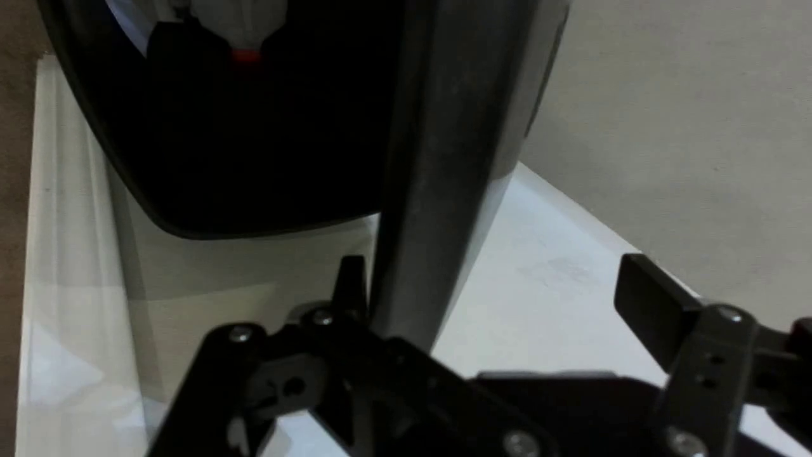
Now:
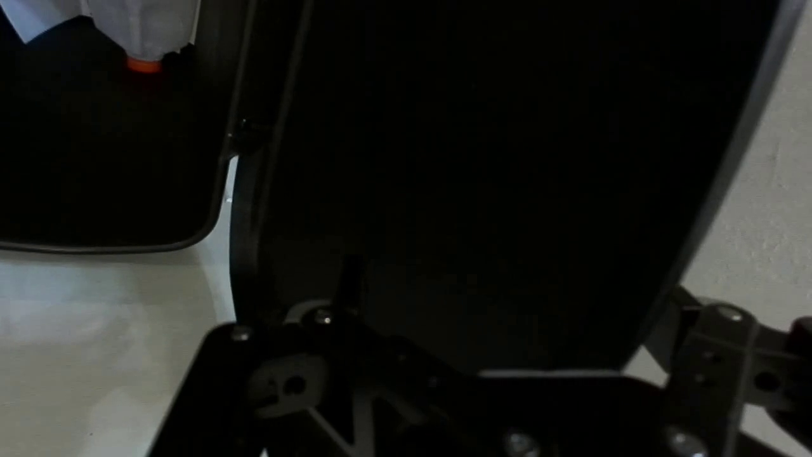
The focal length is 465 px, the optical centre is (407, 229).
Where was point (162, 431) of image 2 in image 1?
on the gripper
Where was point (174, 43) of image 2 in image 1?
[278, 24]
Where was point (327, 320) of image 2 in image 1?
on the gripper
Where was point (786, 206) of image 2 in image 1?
out of view
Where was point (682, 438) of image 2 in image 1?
on the gripper
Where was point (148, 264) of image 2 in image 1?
[355, 231]
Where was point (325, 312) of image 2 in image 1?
on the gripper
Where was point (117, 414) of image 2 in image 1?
hidden
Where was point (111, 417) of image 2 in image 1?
hidden
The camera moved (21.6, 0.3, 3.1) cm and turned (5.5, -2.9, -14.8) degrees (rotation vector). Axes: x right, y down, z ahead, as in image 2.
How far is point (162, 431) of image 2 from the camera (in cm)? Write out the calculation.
Same point in image 1: it moves with the camera, so can't triangulate
Depth: about 8.0 cm
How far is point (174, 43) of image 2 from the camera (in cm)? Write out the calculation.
Same point in image 1: (278, 24)
Lens distortion: small
Corrected for the turn = (278, 24) rotated by (-5.5, 2.9, 14.8) degrees = (355, 55)
Disparity in x = 355 - 174 = 181 px
Pixels from centre = 355 - 407 = -52 px
Depth = (focal length * move right - pixels from centre * move ahead) / disparity = (465 * 21.6 - (-52) * 3.1) / 181 = (10044 - (-161.2)) / 181 = 10205.2 / 181 = 56.4 cm
